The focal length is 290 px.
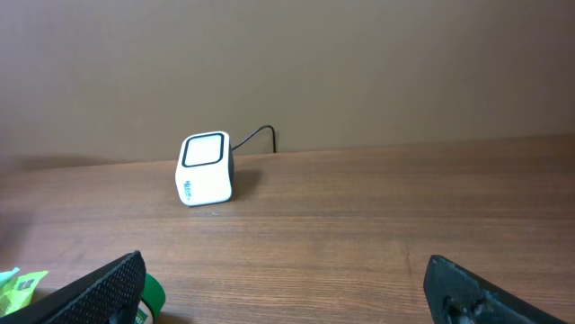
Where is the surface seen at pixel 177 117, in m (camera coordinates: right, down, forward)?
(-0.238, -0.097, 0.645)

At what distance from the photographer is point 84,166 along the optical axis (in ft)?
2.43

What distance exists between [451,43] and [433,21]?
0.05 m

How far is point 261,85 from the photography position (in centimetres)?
58.0

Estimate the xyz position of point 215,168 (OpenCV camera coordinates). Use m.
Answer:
(-0.113, 0.012, 0.473)

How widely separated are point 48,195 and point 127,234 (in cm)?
31.3

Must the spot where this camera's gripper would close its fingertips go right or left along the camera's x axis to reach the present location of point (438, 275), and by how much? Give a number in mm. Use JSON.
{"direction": "right", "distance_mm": 46}

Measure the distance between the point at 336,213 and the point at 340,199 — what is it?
0.04 metres

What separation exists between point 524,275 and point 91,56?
79.3 centimetres

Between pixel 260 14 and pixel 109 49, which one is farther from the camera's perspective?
pixel 109 49

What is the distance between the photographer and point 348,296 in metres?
0.29

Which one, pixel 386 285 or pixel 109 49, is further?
pixel 109 49

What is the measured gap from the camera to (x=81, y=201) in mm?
570

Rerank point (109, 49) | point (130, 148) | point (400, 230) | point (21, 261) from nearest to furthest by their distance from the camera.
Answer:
1. point (400, 230)
2. point (21, 261)
3. point (109, 49)
4. point (130, 148)

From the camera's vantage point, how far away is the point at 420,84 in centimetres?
53.3

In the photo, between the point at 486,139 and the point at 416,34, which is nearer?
the point at 416,34

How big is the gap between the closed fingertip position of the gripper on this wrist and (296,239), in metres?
0.29

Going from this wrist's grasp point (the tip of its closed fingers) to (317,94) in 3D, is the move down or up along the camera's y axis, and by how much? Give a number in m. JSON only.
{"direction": "up", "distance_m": 0.164}

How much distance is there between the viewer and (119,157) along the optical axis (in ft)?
2.37

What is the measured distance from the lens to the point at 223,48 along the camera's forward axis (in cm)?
55.7

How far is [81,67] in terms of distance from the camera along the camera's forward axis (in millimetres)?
622

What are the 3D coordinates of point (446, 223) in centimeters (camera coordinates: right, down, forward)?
(20.6, 8.0, 36.9)

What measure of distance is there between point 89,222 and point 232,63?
1.253ft

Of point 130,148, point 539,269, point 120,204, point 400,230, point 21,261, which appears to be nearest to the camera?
point 539,269

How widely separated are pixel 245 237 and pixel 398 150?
34.7 centimetres

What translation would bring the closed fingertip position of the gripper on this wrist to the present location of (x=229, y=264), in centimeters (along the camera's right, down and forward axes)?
(-6.8, 9.2, 26.4)

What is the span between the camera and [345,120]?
0.59 meters
